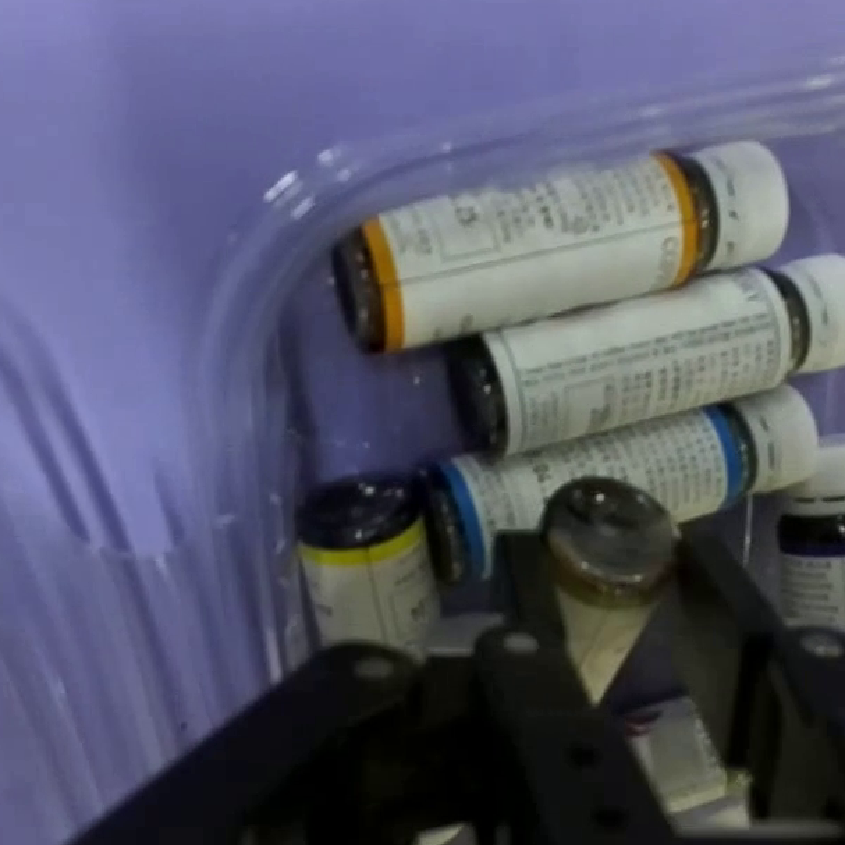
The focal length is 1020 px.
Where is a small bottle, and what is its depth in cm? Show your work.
Location: (465, 263)
Edge pixels: (339, 293), (786, 188)
Size in pixels = sqrt((786 - 339)^2 + (293 - 188)^2) = 459 px
Real size ≈ 8.0 cm
Depth = focal length * real size / size in pixels = 1020 * 8.0 / 459 = 17.8 cm
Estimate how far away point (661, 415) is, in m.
0.191
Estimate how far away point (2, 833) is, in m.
0.214
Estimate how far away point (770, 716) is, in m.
0.125
